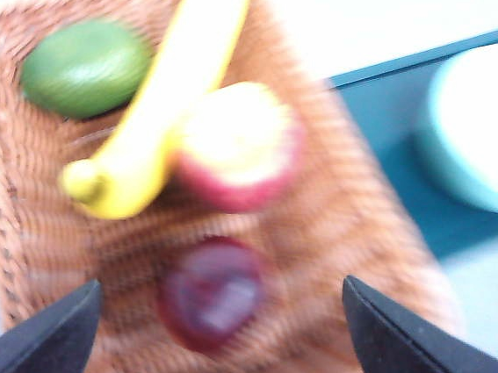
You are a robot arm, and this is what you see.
The move that takes the tool tip to the plum, in its own frame, is 1 cm left, 4 cm down and 5 cm forward.
The three-part move needed to put the fingertips on the red apple is 1 cm right, 2 cm up and 10 cm forward.
